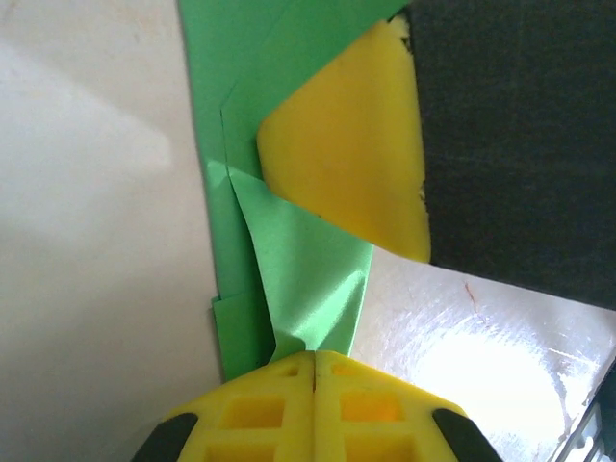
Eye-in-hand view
Of the sheet seen at (x=289, y=241) and the surface at (x=394, y=39), the more remote from the camera is the sheet seen at (x=289, y=241).
Between the surface at (x=305, y=88) and the sheet seen at (x=289, y=241), the distance is 0.037 meters.
The camera sees the surface at (x=335, y=393) at a depth of 0.071 meters.
Comparing the surface at (x=229, y=373) with the surface at (x=595, y=292), the nearer to the camera is the surface at (x=595, y=292).
The range from the camera to the surface at (x=357, y=308) is 0.103 meters.
Along the camera's viewing axis, the surface at (x=305, y=88) is 0.062 meters out.
The z-distance from the camera to the surface at (x=264, y=54) is 0.081 meters.
